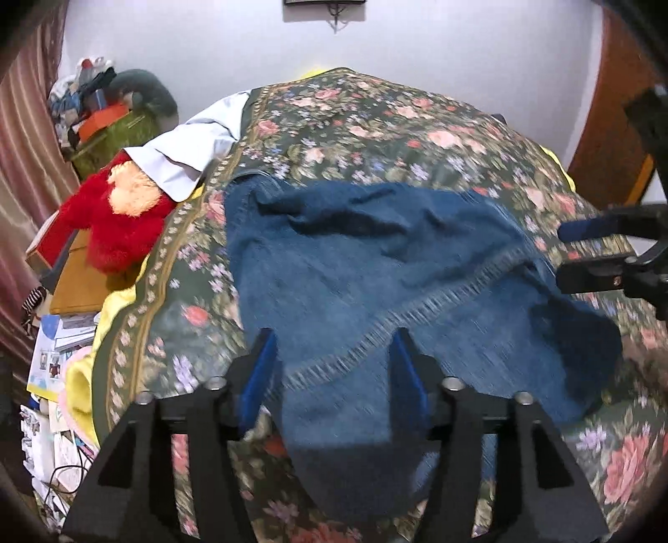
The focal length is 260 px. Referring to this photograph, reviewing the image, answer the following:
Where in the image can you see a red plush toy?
[113,217]

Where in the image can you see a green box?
[113,138]

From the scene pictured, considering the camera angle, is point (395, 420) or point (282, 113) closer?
point (395, 420)

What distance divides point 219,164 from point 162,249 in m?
0.20

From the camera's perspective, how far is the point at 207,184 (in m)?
0.34

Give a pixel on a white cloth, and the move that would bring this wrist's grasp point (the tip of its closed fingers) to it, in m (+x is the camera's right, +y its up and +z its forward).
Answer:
(188,150), offset (-0.280, 0.264, 0.268)

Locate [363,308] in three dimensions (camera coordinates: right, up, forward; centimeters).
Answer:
(1.8, -2.4, 15.4)

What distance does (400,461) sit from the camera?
0.10 meters

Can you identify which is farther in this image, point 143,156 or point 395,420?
point 143,156

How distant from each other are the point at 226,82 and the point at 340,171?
1.25 meters

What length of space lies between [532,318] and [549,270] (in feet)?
0.12

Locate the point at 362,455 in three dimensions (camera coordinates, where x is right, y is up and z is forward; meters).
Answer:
(0.014, -0.092, 0.101)

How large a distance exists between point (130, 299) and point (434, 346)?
0.911ft

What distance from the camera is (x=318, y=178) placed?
33.9cm

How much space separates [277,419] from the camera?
118 mm

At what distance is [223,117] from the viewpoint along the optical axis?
1.650 feet

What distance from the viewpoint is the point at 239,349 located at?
186mm

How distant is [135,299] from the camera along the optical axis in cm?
20.1

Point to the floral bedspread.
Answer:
[376,125]

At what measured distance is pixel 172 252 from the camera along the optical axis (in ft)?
0.74

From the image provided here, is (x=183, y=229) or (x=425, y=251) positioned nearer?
(x=425, y=251)
